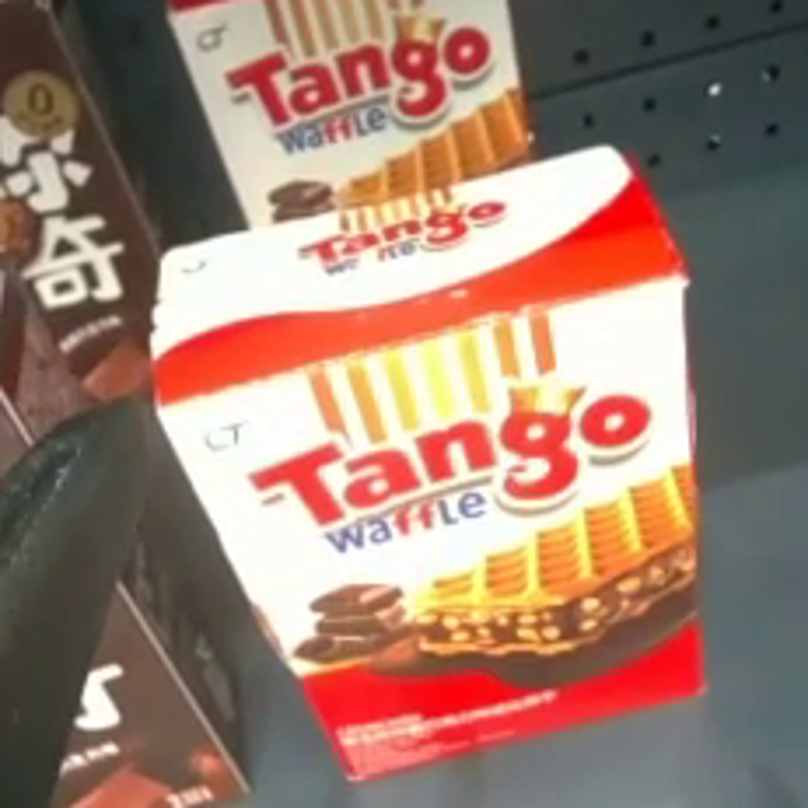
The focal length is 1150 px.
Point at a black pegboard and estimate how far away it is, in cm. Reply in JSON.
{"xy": [767, 12], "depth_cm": 41.4}
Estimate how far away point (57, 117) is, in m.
0.331
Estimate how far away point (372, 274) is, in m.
0.211
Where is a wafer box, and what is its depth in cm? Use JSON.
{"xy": [417, 372], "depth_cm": 20.8}
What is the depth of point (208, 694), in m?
0.285
